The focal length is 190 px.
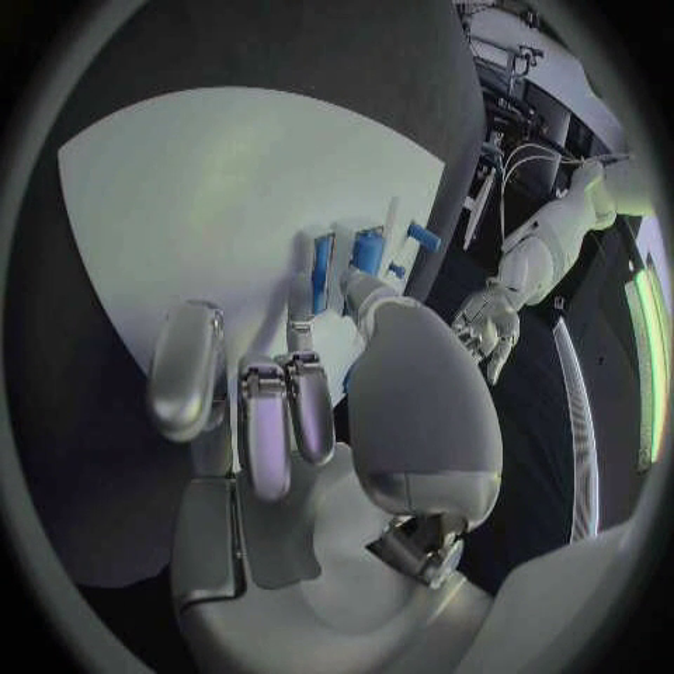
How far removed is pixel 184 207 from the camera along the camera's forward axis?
0.061 metres

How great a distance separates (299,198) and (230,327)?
80 mm

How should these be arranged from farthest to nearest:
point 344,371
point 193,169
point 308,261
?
point 344,371 > point 308,261 > point 193,169

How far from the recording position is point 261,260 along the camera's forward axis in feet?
0.355

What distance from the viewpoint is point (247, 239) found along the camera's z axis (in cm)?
9.4

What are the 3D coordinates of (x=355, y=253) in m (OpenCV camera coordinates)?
(0.018, -0.051, 0.141)

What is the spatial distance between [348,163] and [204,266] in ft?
0.367

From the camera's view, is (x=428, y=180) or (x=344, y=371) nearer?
(x=428, y=180)

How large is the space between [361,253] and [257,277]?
0.077 m

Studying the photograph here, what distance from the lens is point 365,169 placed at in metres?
0.130

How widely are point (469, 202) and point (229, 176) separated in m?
1.583

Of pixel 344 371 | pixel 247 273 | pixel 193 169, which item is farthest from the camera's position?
pixel 344 371

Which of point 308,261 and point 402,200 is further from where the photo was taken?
point 402,200

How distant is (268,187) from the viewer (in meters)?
0.088

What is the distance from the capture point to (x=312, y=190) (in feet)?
0.357

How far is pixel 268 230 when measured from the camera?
102 mm

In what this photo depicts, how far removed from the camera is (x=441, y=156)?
0.713 feet

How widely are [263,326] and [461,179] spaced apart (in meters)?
0.527

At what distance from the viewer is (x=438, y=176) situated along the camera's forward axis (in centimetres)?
23.6

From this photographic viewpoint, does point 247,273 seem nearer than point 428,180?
Yes

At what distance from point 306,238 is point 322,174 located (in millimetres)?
37

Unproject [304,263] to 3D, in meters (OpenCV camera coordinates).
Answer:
(-0.021, -0.043, 0.136)

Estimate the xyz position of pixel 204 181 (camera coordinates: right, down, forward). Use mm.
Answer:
(-58, -56, 63)
